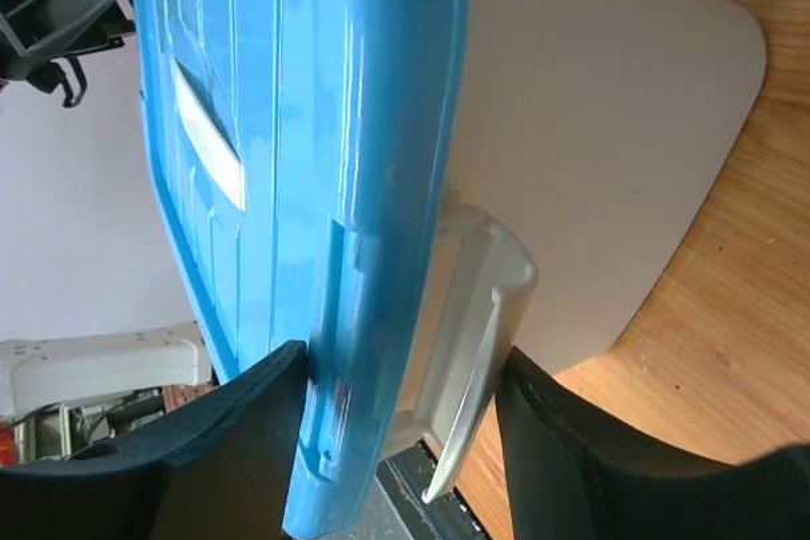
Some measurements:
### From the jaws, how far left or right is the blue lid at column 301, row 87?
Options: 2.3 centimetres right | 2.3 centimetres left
2.3 centimetres left

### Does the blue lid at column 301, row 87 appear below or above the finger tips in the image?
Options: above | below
above

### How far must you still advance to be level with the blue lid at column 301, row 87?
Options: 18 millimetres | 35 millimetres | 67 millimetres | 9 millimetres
35 millimetres

